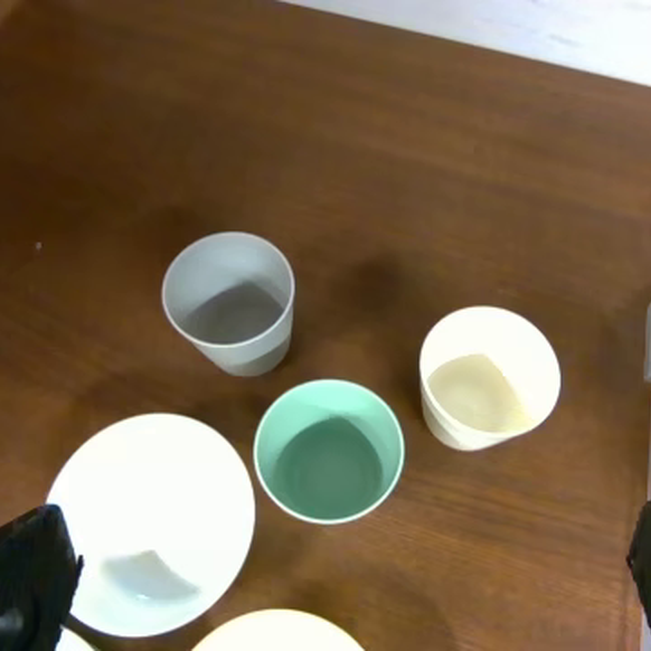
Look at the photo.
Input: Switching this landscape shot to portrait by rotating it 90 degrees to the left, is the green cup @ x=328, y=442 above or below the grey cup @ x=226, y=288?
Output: Above
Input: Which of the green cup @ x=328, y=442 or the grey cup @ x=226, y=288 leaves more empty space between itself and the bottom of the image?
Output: The grey cup
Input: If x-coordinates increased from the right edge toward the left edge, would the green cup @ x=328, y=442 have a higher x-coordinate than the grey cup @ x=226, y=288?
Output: No
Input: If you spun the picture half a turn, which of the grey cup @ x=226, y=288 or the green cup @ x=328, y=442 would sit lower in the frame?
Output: The grey cup
